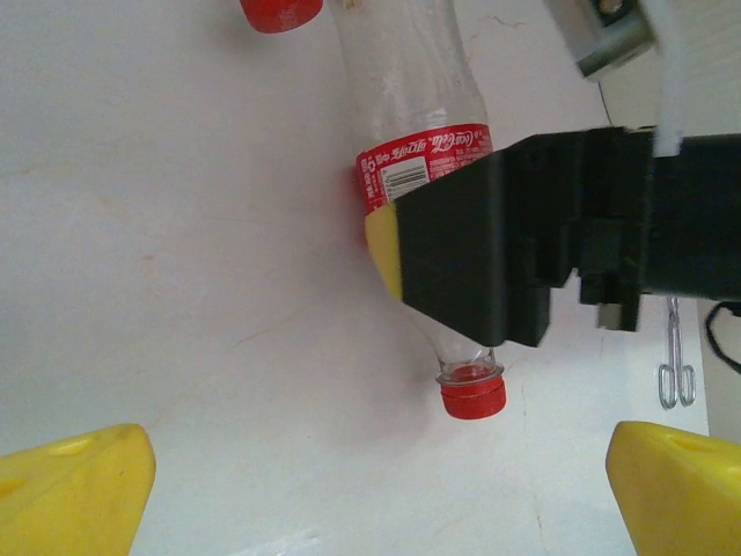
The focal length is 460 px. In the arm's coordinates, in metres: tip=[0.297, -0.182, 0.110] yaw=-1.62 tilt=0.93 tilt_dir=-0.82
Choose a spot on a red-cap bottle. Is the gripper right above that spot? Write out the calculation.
Red-cap bottle: at (271, 16)
Where the gripper would land: (199, 408)
Offset right in the picture: about 0.005 m
Offset up in the picture: about 0.138 m
Picture right, in the arm's axes = (cos(yaw), sin(yaw)) = (cos(-1.62), sin(-1.62)) = (-0.049, -0.999)
Picture up, in the arm's axes = (-sin(yaw), cos(yaw)) = (0.999, -0.049)
Move = offset right * picture right + offset up * picture up = 0.005 * (-0.049, -0.999) + 0.138 * (0.999, -0.049) = (0.138, -0.012) m
Goal = tip + move = (0.297, -0.182) + (0.138, -0.012) = (0.435, -0.194) m
Distance to move = sqrt(0.138^2 + (-0.012)^2) = 0.139 m
Lined up (within 0.02 m)? 0.139 >= 0.02, so no
